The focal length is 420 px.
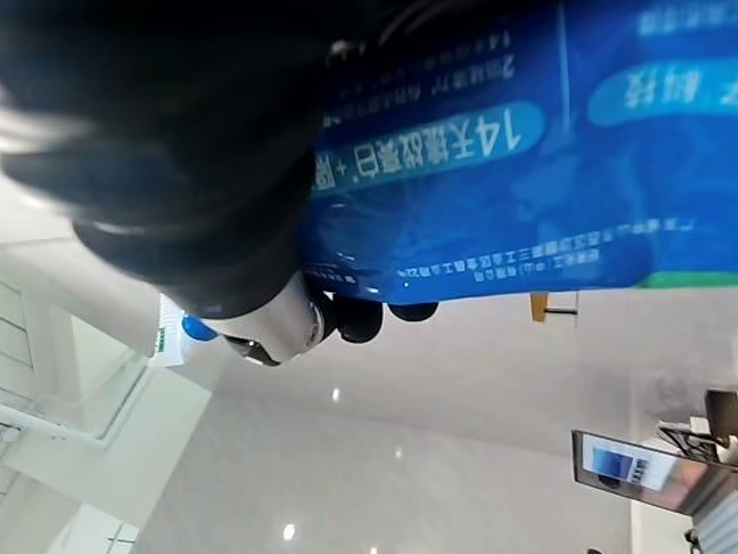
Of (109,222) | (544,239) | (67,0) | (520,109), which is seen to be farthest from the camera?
(544,239)

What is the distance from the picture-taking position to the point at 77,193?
0.199ft

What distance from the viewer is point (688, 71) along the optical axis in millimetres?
72

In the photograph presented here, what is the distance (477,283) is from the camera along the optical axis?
0.120 metres

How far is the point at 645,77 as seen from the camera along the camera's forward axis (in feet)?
0.241

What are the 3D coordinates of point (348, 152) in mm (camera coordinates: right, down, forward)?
(-5, -27, 94)

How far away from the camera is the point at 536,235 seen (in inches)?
4.24

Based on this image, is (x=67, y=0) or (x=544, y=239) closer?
(x=67, y=0)

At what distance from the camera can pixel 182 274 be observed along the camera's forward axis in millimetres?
77

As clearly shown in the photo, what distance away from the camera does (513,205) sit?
98 mm

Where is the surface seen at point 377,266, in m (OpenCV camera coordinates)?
(0.002, -0.003, 0.107)

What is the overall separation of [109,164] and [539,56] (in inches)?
2.82

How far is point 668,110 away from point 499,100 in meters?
0.029

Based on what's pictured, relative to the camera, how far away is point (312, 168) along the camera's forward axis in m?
0.087

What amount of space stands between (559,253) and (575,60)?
0.050m

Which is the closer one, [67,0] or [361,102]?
[67,0]

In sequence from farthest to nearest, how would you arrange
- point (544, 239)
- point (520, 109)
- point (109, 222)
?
1. point (544, 239)
2. point (520, 109)
3. point (109, 222)

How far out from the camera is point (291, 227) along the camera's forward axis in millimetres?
87

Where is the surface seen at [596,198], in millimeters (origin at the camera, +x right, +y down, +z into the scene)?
(53, -18, 99)

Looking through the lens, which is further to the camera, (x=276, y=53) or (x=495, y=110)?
(x=495, y=110)

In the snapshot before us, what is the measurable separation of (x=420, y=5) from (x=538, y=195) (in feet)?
0.155

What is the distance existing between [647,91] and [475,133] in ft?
0.100
